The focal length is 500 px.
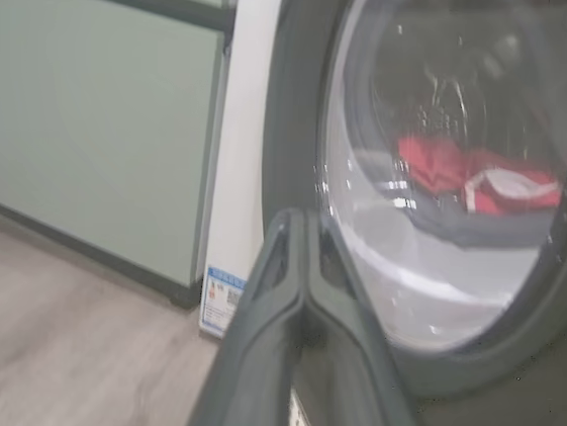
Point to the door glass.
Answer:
(477,174)

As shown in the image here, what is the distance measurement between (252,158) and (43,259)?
21.17 inches

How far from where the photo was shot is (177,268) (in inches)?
31.21

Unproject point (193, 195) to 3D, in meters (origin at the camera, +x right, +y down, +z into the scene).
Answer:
(-0.126, -0.025, 0.714)

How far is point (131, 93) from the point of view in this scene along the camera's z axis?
686 mm

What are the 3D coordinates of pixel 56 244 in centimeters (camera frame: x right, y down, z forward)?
(-44.1, 6.0, 99.7)

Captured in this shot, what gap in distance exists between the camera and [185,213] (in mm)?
734

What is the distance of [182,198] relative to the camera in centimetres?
72.7

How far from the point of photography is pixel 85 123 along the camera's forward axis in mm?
743

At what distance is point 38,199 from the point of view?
2.818 ft

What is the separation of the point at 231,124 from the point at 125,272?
412mm

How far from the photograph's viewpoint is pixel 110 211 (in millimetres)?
799

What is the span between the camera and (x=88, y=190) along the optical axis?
2.625 feet

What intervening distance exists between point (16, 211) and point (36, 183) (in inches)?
4.25
